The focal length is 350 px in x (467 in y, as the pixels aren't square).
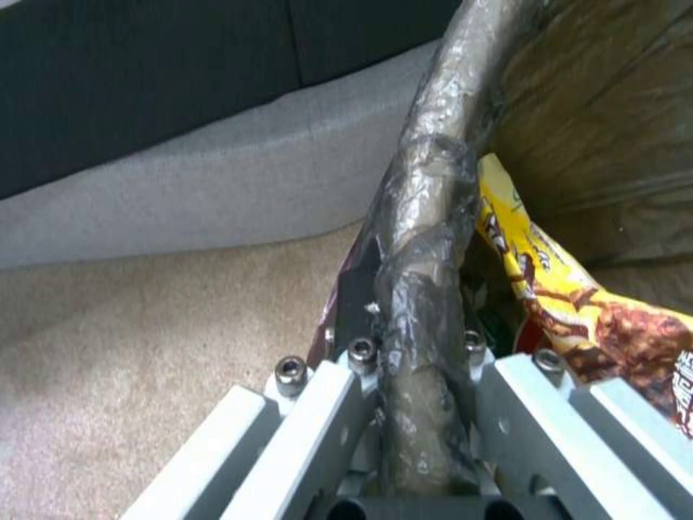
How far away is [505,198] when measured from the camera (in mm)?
201

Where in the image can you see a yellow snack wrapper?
(577, 303)
